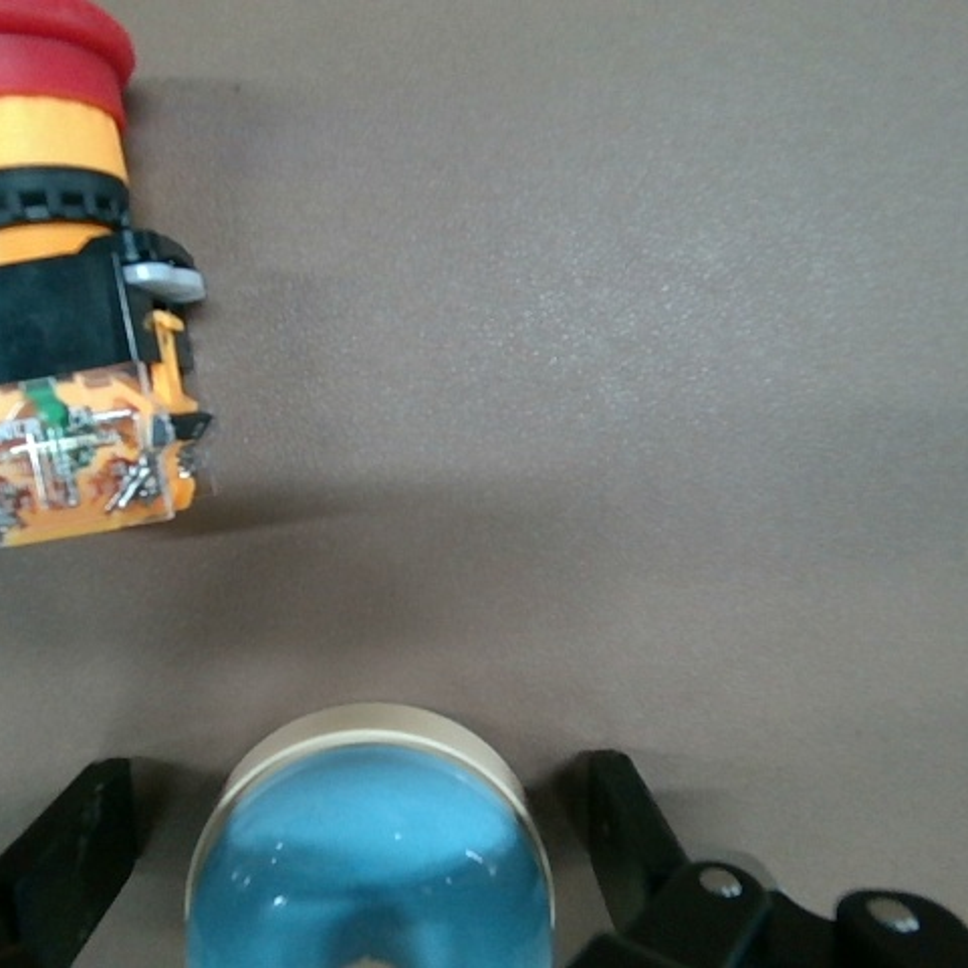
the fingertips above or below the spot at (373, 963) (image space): above
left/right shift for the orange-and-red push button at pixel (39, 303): left 4.1 cm
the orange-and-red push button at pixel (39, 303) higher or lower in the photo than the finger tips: higher
